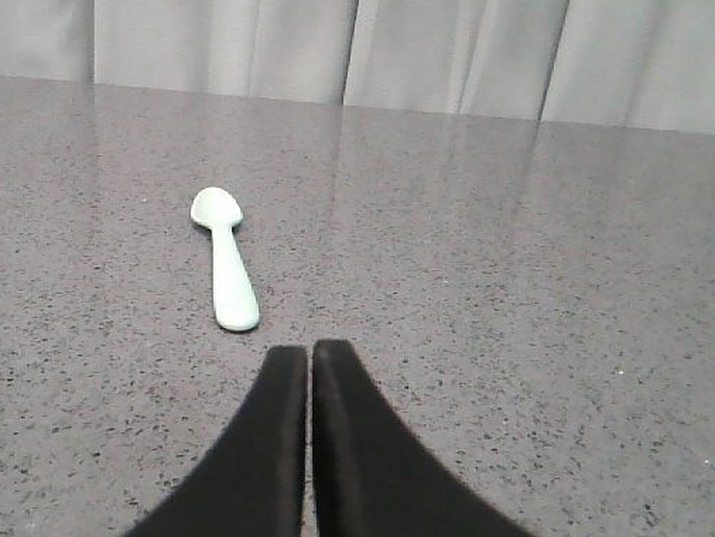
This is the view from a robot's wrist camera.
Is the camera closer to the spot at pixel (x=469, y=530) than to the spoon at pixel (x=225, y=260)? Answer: yep
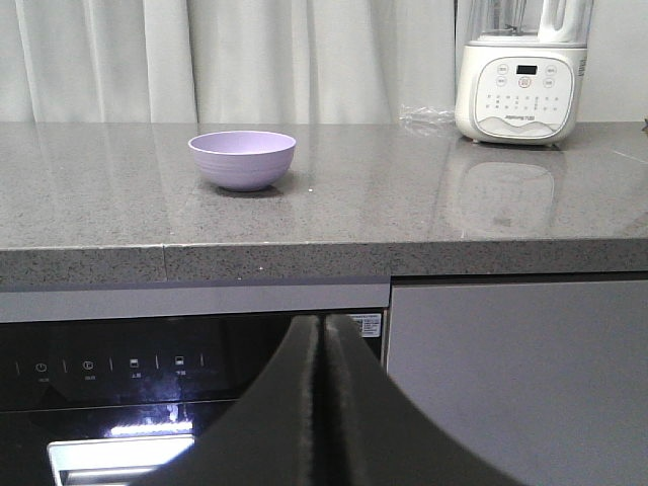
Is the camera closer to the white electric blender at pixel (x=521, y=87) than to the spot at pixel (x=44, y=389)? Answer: nope
